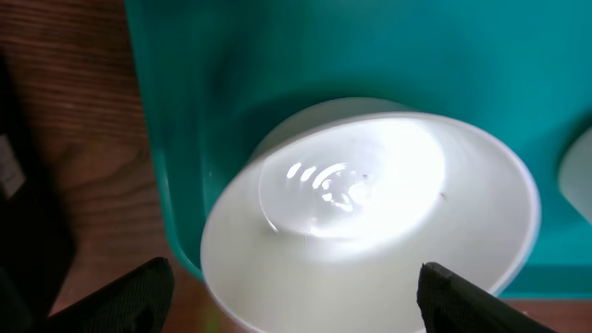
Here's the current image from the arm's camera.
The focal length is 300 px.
The along-axis distance from the fingertips to the teal tray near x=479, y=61 works out to two inches.
In my own camera frame, to point at the teal tray I have to go up.
Laterally, the teal tray lies away from the gripper tips by three inches to the right.
